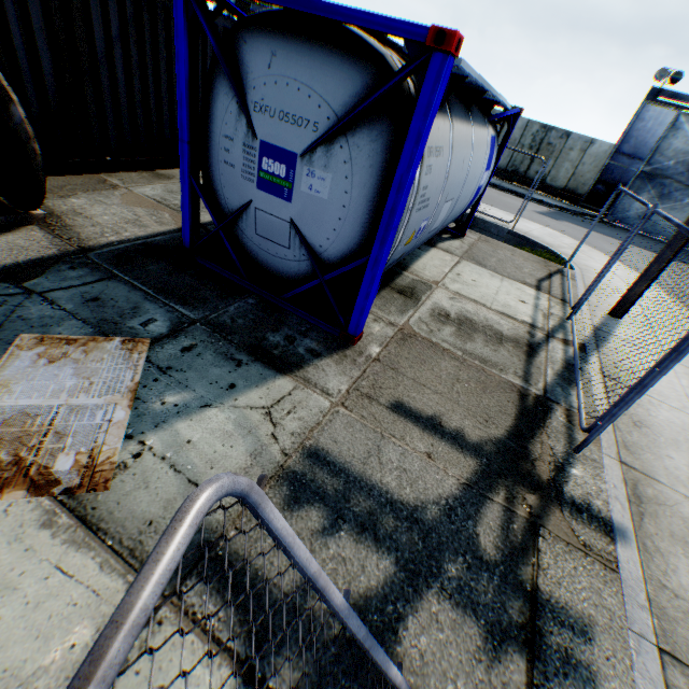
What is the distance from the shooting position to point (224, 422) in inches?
118

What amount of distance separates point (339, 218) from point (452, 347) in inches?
94.5

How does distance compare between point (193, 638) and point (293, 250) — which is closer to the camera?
point (193, 638)

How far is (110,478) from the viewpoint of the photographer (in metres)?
2.41

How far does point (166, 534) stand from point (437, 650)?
2.15 meters

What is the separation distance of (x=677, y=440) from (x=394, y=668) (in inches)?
192

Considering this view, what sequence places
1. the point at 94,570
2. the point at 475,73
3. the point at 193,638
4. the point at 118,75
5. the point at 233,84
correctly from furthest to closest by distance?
the point at 118,75, the point at 475,73, the point at 233,84, the point at 94,570, the point at 193,638

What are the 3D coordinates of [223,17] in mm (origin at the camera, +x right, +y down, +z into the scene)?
(-2605, -7028, 7410)

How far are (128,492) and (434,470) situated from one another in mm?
2426

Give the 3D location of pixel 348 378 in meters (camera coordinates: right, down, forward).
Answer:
(0.04, 0.38, 3.83)

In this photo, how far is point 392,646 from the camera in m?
2.06

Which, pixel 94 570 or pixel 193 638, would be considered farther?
pixel 94 570

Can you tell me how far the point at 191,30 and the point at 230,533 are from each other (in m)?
4.83

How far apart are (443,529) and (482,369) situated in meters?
2.45

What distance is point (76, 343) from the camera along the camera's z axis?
328cm

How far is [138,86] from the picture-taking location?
6.64m

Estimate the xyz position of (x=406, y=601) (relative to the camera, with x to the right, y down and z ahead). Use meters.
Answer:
(0.41, 1.69, 2.26)

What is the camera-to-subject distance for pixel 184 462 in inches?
104

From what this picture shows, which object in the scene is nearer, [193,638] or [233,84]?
[193,638]

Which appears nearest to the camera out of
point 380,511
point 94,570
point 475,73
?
point 94,570

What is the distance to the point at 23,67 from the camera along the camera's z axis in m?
5.19

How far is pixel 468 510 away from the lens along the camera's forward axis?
290cm

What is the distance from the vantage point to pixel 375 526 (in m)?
2.60
